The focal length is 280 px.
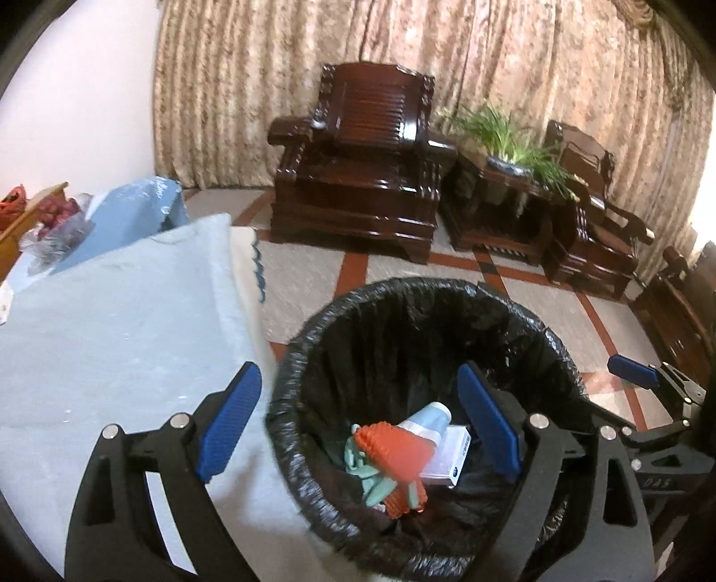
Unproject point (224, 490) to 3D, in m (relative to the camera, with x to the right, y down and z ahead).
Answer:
(-0.107, 0.155, 0.155)

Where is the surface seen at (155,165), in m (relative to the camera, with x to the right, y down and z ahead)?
(-1.853, -1.163, 1.779)

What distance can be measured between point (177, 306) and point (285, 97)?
192.8 centimetres

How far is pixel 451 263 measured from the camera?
1.373 metres

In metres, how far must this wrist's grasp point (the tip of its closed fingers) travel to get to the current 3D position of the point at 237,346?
0.164

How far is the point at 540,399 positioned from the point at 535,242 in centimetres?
149.7

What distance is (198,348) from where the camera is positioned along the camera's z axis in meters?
0.250

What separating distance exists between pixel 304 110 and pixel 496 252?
5.254 feet

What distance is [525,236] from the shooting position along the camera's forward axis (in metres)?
1.516

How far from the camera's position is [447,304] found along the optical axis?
1.128 feet

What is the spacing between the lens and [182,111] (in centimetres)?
151.1

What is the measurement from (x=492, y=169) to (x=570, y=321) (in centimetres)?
91.1

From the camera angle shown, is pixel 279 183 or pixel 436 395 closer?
pixel 436 395

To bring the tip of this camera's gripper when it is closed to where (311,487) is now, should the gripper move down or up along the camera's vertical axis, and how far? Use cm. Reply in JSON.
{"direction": "down", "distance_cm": 9.7}

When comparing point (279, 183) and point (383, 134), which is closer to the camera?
point (279, 183)

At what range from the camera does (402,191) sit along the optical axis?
3.763ft

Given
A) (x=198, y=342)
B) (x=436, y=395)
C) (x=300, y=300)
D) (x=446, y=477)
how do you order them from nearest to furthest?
(x=198, y=342), (x=446, y=477), (x=436, y=395), (x=300, y=300)

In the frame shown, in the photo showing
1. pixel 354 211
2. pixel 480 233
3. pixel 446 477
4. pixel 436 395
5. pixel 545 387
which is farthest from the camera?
pixel 480 233

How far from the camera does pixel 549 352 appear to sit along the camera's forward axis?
281 mm

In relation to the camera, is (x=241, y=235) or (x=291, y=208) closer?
(x=241, y=235)

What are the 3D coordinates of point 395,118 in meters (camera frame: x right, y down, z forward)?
(0.219, -1.073, 1.437)

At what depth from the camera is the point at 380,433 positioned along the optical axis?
0.355 metres

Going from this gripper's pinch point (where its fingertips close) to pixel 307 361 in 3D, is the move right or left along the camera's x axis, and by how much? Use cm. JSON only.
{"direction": "left", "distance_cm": 4.7}

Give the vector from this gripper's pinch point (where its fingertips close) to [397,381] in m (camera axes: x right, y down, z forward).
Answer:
(0.056, 0.096, 0.265)

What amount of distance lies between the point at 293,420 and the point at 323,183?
1135mm

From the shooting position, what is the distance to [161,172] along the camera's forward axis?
182.9 cm

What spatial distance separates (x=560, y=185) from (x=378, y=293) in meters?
1.598
